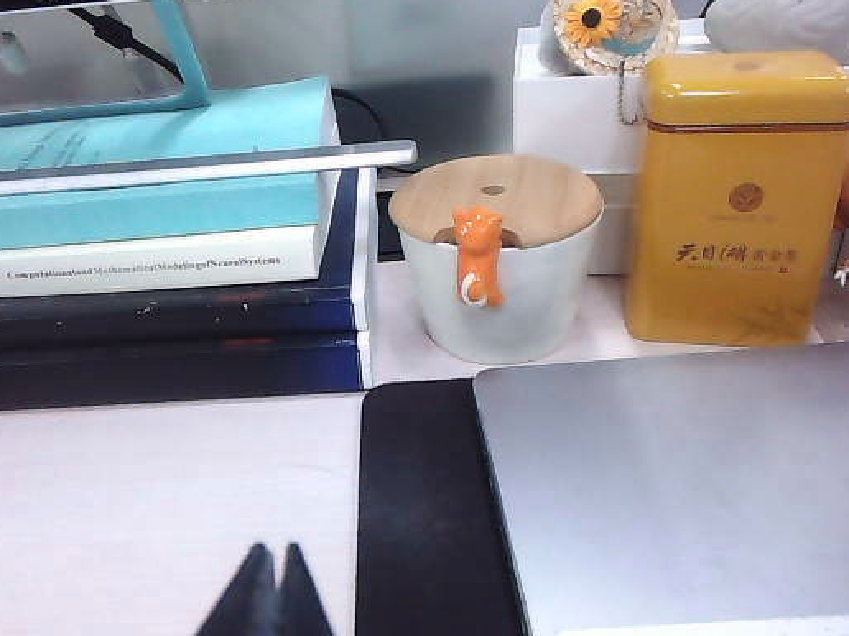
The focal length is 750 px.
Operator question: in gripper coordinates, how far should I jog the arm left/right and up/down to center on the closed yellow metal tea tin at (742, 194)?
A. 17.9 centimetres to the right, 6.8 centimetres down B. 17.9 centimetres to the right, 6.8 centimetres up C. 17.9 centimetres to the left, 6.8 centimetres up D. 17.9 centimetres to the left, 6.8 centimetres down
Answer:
A
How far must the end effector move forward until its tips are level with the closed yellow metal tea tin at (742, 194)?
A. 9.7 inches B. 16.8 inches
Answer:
A
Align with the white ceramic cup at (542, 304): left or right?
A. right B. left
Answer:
A
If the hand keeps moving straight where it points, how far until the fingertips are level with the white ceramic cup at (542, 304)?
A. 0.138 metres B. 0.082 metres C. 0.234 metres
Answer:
C
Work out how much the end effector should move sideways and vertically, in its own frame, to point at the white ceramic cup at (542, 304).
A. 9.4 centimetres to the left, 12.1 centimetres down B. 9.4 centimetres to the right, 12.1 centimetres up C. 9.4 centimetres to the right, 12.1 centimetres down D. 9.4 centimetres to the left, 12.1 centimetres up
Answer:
C
